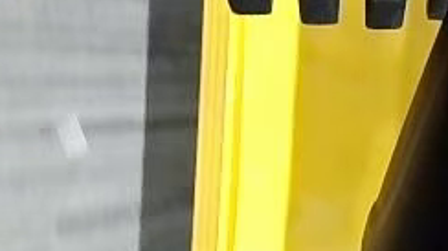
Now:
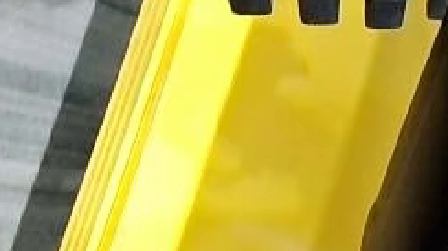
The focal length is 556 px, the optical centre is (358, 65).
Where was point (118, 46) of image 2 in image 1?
[168, 155]
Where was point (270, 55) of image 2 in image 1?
[310, 152]
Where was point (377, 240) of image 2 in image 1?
on the gripper
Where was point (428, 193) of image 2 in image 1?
on the gripper
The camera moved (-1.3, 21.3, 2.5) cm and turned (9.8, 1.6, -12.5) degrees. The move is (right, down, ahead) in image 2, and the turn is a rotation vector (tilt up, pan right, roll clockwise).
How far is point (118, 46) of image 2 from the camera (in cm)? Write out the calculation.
Same point in image 1: (168, 155)
Lens distortion: small
Without the rotation = (168, 155) rotated by (-9.8, -1.6, 12.5) degrees = (117, 209)
Shift in y = 209 − 46 = 163 px
Pixels from centre = 209 − 65 = 144 px
Depth = (focal length × move down − pixels from centre × move ahead) ÷ shift = (556 × 21.3 − 144 × 2.5) ÷ 163 = (11842.8 − 360) ÷ 163 = 11482.8 ÷ 163 = 70.4 cm
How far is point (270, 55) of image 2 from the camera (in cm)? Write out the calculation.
Same point in image 1: (310, 152)
Lens distortion: small
Without the rotation = (310, 152) rotated by (-9.8, -1.6, 12.5) degrees = (263, 238)
Shift in y = 238 − 55 = 183 px
Pixels from centre = 238 − 65 = 173 px
Depth = (focal length × move down − pixels from centre × move ahead) ÷ shift = (556 × 21.3 − 173 × 2.5) ÷ 183 = (11842.8 − 432.5) ÷ 183 = 11410.3 ÷ 183 = 62.4 cm
